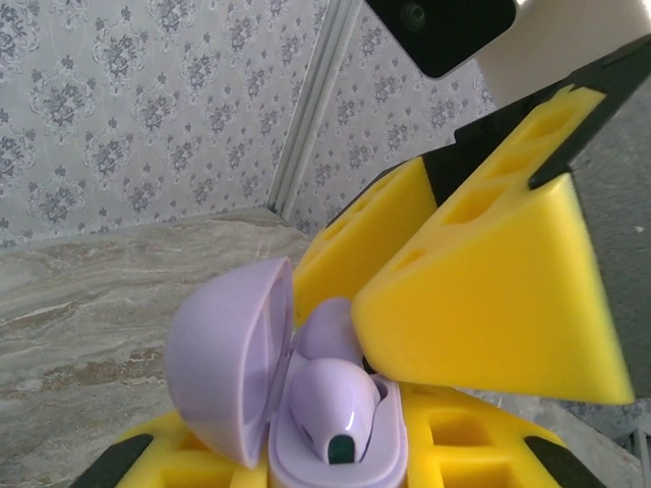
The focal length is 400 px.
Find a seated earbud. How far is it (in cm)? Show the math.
Pixel: (333, 395)
Opposite edges: (318, 455), (343, 360)
Apparent size = sqrt((343 - 318)^2 + (455 - 360)^2) = 98 px
Physical size ≈ 1.4 cm
Depth = focal length * physical size / apparent size = 400 * 1.4 / 98 = 5.7 cm
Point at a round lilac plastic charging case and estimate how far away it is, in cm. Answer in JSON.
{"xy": [234, 360], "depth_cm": 5.4}
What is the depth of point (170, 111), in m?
0.567
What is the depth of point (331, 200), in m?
0.812
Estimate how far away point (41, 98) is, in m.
0.433
